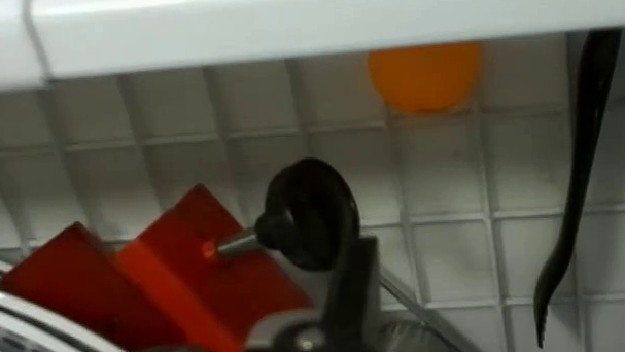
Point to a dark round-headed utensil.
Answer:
(310, 212)

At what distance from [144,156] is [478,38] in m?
0.21

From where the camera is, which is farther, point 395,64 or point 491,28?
point 395,64

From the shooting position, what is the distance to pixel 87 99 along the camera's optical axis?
0.33 m

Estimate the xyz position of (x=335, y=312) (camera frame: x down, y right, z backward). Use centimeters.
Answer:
(2.3, 0.4, -12.7)

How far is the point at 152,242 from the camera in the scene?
0.27 meters

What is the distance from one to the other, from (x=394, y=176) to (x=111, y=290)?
0.413ft

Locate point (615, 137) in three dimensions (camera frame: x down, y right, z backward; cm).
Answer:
(-1.5, 11.8, -28.1)

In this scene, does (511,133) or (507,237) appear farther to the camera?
(507,237)

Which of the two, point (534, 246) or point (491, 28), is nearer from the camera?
point (491, 28)

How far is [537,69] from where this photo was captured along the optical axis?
0.28 meters

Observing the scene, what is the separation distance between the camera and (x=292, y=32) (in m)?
0.15

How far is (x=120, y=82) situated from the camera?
318mm

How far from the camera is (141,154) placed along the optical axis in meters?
0.33

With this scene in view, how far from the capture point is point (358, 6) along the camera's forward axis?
0.467ft

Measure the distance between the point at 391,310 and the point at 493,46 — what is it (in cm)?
13.2

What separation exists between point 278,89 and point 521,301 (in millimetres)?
139

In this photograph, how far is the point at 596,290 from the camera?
1.030ft
